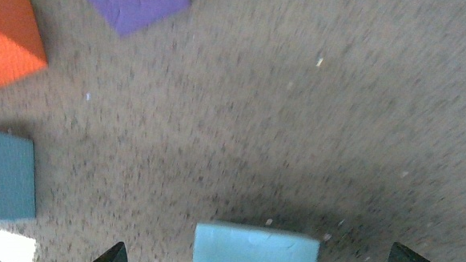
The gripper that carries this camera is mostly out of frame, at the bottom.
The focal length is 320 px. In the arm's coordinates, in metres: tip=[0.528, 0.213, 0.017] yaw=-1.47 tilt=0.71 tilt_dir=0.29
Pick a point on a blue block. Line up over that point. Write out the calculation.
Blue block: at (2, 159)
Where the gripper would land: (257, 246)
Gap right in the picture ≈ -0.167 m
Gap up in the picture ≈ 0.051 m
Picture right, in the arm's axes = (cos(yaw), sin(yaw)) = (cos(-1.47), sin(-1.47)) = (0.101, -0.995)
Picture up, in the arm's axes = (-sin(yaw), cos(yaw)) = (0.995, 0.101)
Move = gap right × picture right + gap up × picture up = -0.167 × (0.101, -0.995) + 0.051 × (0.995, 0.101) = (0.034, 0.171) m
Target = tip + move = (0.528, 0.213) + (0.034, 0.171) = (0.562, 0.384) m
Length of the move = √(0.034² + 0.171²) = 0.174 m
Lined up already (within 0.02 m)? 0.174 ≥ 0.02, so no
